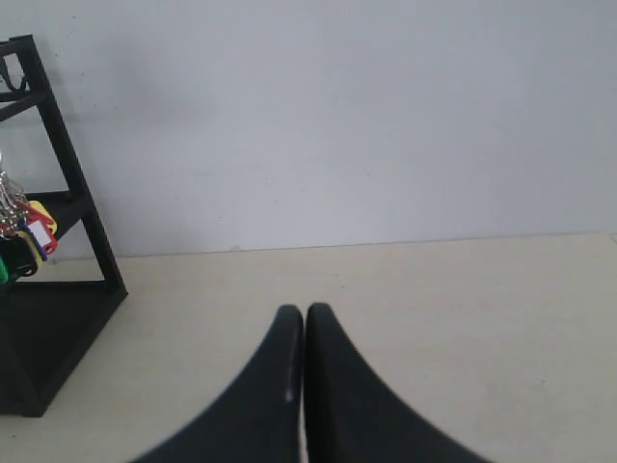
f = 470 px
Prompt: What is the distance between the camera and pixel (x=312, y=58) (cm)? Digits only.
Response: 64.6

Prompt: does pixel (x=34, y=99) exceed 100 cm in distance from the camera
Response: No.

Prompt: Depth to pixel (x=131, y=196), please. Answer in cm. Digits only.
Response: 78.3

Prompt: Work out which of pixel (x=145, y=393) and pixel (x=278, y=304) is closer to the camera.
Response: pixel (x=145, y=393)

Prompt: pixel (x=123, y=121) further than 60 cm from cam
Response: Yes.

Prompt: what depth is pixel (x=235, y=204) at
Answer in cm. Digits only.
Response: 77.2

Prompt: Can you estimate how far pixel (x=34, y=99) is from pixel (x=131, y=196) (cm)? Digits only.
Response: 24.6

